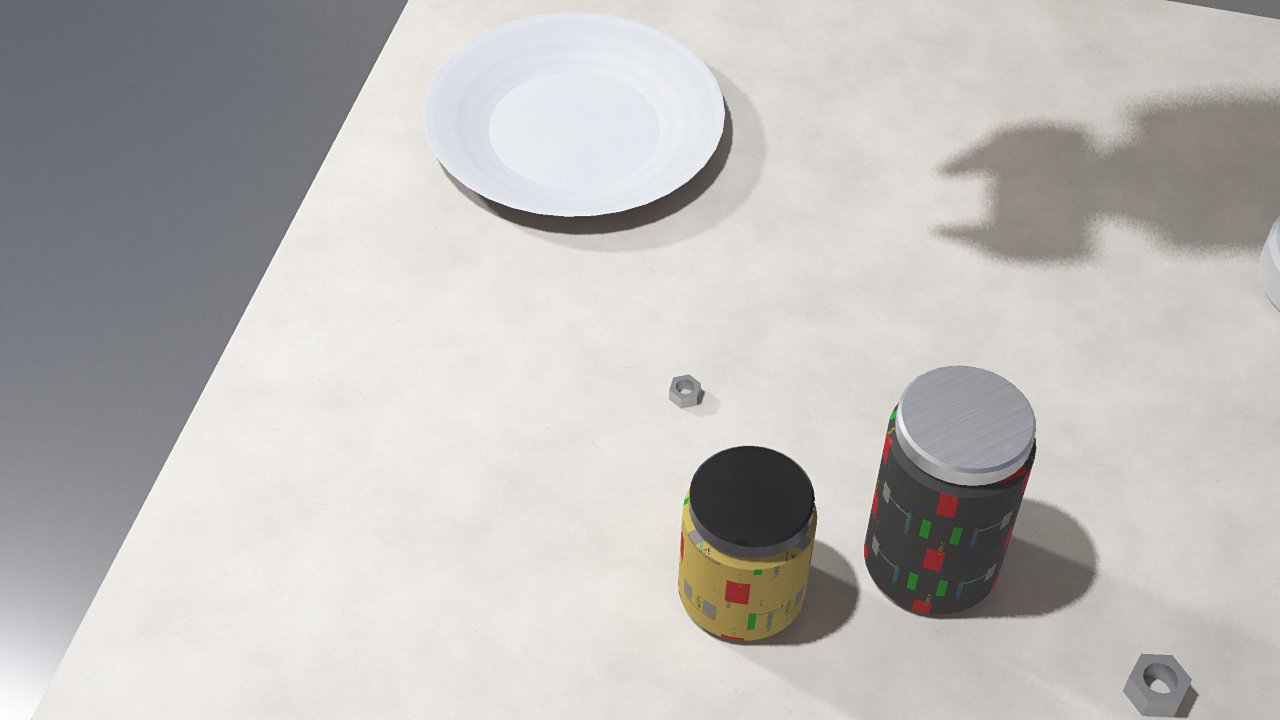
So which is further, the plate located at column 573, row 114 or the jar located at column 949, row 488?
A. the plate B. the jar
A

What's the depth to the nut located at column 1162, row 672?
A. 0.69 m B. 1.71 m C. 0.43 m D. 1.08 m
D

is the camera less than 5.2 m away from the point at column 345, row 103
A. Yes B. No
A

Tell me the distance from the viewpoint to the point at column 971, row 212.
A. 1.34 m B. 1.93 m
A

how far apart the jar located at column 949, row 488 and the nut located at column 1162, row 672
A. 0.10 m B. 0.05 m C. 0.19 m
C

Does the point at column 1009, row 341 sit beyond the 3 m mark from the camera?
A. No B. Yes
A

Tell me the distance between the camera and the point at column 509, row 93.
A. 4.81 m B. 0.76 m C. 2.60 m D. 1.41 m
D

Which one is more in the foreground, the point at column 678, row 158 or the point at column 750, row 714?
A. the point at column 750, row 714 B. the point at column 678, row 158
A

